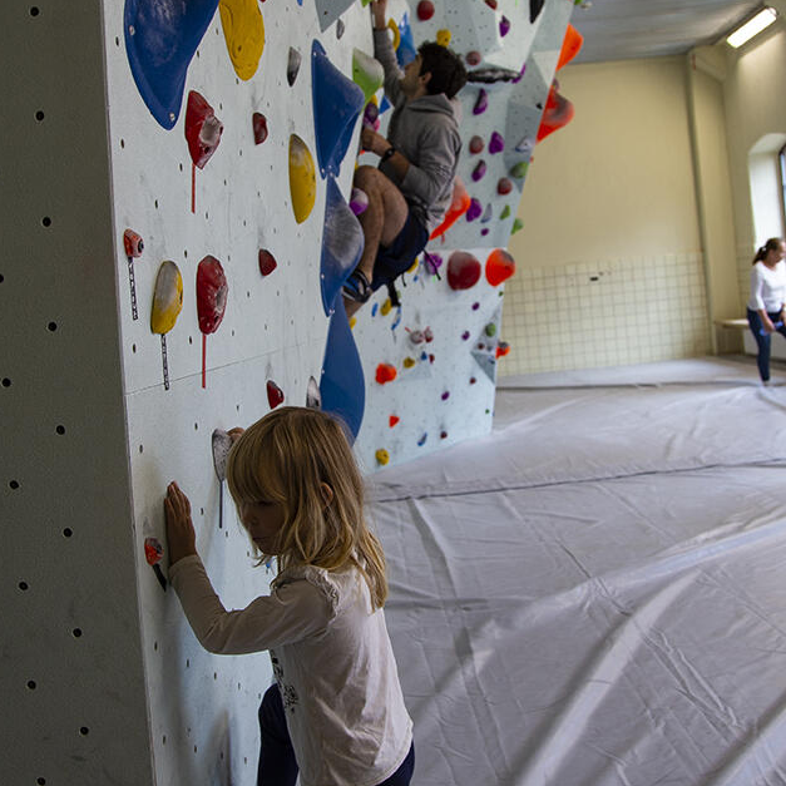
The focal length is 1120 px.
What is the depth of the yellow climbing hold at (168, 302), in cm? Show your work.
Edges: (172, 261), (162, 336)
Real span ≈ 10.1 cm
Apparent span = √((172 − 162)² + (336 − 261)²) = 76 px
Depth = focal length × real span / apparent span = 1120 × 10.1 / 76 = 148.8 cm
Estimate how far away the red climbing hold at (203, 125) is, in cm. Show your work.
Edges: (200, 94), (200, 169)
Real span ≈ 11.5 cm
Apparent span = 169 − 94 = 75 px
Depth = focal length × real span / apparent span = 1120 × 11.5 / 75 = 171.7 cm
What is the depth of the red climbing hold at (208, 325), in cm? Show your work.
Edges: (205, 256), (205, 387)
Real span ≈ 20.7 cm
Apparent span = 387 − 256 = 131 px
Depth = focal length × real span / apparent span = 1120 × 20.7 / 131 = 177.0 cm
